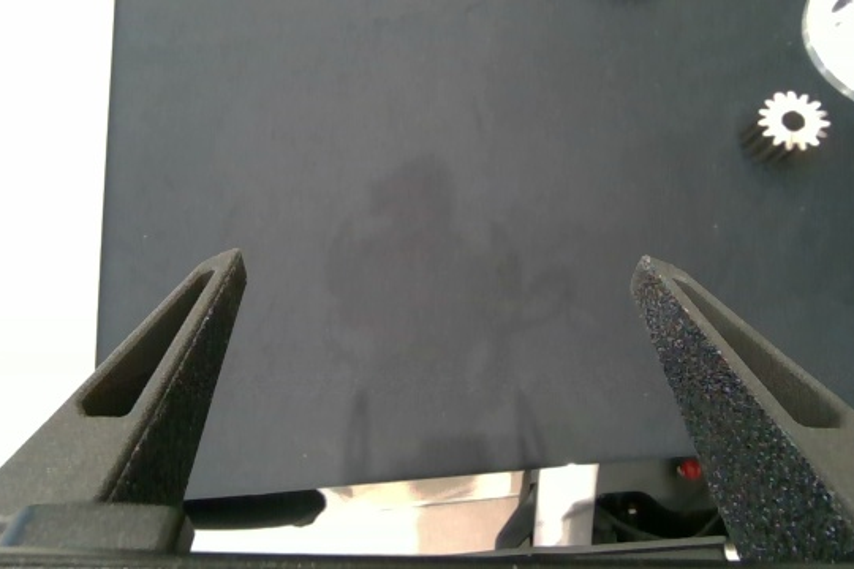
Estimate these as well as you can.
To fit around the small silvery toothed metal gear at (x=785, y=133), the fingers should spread 4.0 centimeters.
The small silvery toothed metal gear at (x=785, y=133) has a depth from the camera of 33.0 centimeters.
